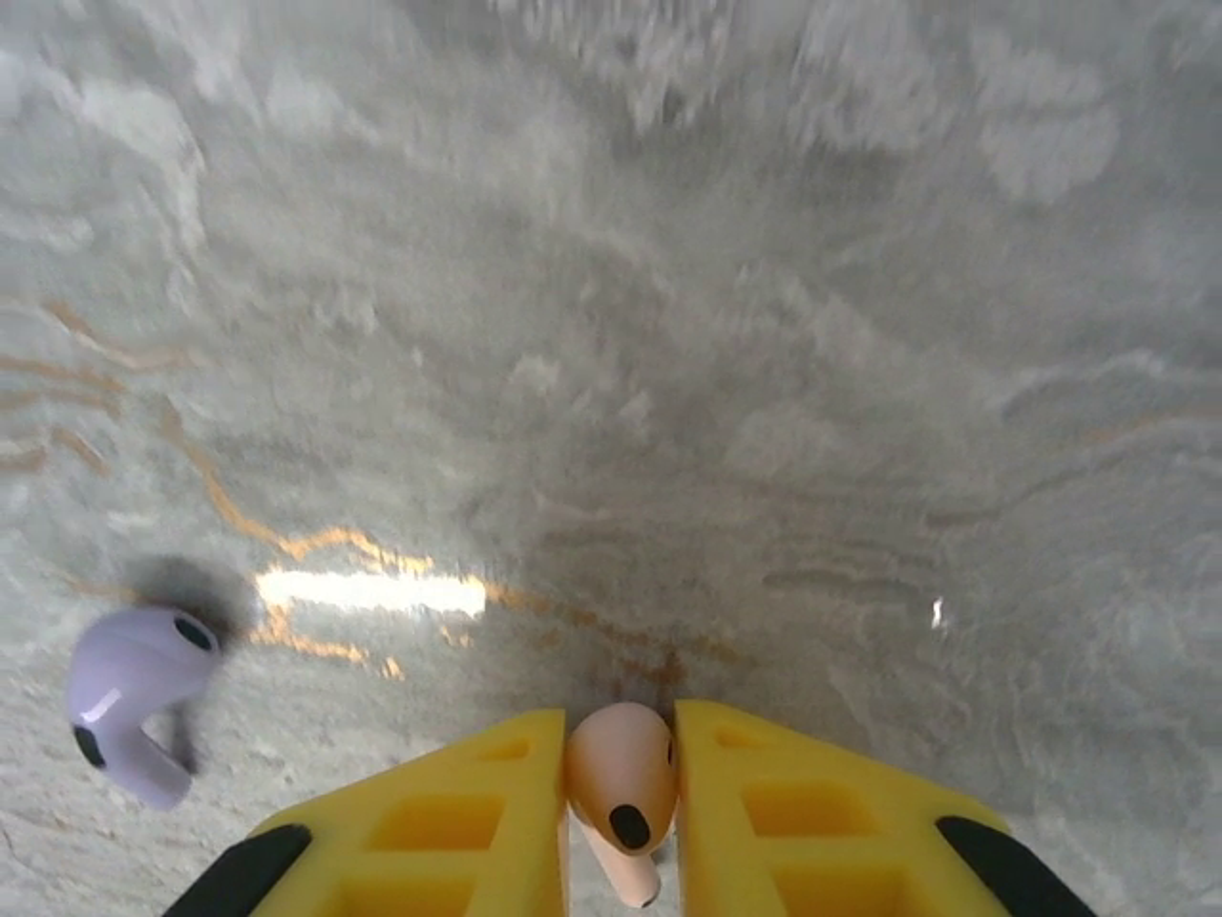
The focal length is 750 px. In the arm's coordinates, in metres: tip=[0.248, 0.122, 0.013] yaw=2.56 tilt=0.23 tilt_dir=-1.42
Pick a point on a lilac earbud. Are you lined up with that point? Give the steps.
Lilac earbud: at (132, 700)
Where the gripper would land: (621, 741)
Offset right in the picture ~ -0.058 m
Offset up in the picture ~ 0.007 m
Picture right, in the arm's axes = (cos(yaw), sin(yaw)) = (cos(2.56), sin(2.56)) = (-0.836, 0.549)
Picture up, in the arm's axes = (-sin(yaw), cos(yaw)) = (-0.549, -0.836)
Move = offset right * picture right + offset up * picture up = -0.058 * (-0.836, 0.549) + 0.007 * (-0.549, -0.836) = (0.045, -0.038) m
New position = tip + move = (0.248, 0.122) + (0.045, -0.038) = (0.293, 0.084) m
Distance to move = sqrt(0.045**2 + (-0.038)**2) = 0.059 m
Lined up (within 0.02 m)? 0.059 >= 0.02, so no
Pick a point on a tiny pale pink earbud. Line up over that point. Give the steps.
Tiny pale pink earbud: at (625, 780)
Where the gripper would land: (621, 741)
Offset right in the picture ~ 0.002 m
Offset up in the picture ~ 0.001 m
Picture right, in the arm's axes = (cos(yaw), sin(yaw)) = (cos(2.56), sin(2.56)) = (-0.836, 0.549)
Picture up, in the arm's axes = (-sin(yaw), cos(yaw)) = (-0.549, -0.836)
Move = offset right * picture right + offset up * picture up = 0.002 * (-0.836, 0.549) + 0.001 * (-0.549, -0.836) = (-0.002, 0.000) m
New position = tip + move = (0.248, 0.122) + (-0.002, 0.000) = (0.246, 0.122) m
Distance to move = sqrt((-0.002)**2 + 0.000**2) = 0.002 m
Already lined up (within 0.02 m)? 0.002 < 0.02, so yes
